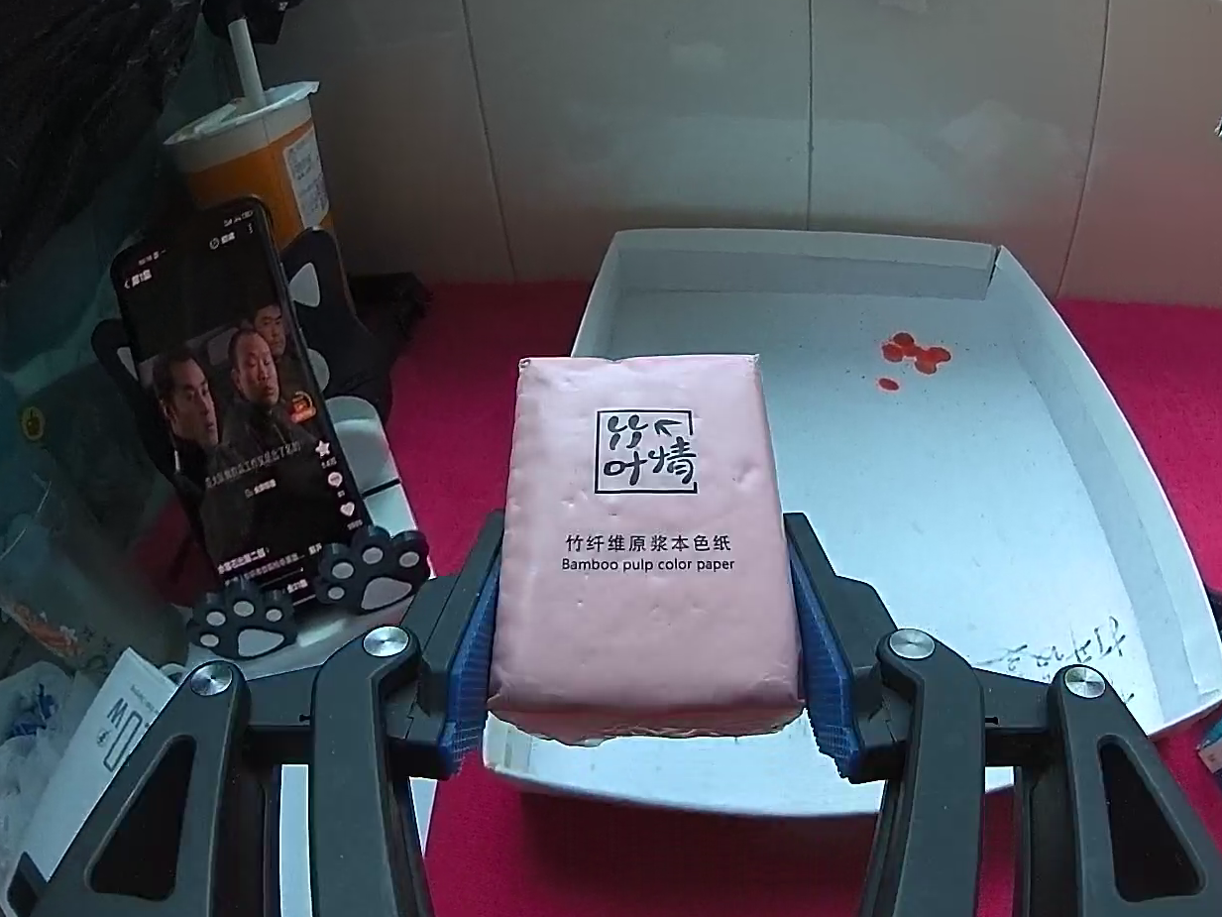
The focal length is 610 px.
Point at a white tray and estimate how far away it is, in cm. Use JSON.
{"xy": [996, 498], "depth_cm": 23.9}
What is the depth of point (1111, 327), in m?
0.333
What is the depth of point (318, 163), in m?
0.283
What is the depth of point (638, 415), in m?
0.113
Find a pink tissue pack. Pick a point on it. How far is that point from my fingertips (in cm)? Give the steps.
Where the fingertips would meet: pixel (642, 543), depth ≈ 13.1 cm
Pink tissue pack: pixel (643, 569), depth ≈ 9.3 cm
Forward = object depth - fingertip depth = 9.3 - 13.1 = -3.8 cm
Right of the fingertips ≈ 0.0 cm
Down from the fingertips ≈ -0.6 cm
Distance = √(forward² + right² + down²) = √((-3.8)² + 0.0² + (-0.6)²) = 3.8 cm
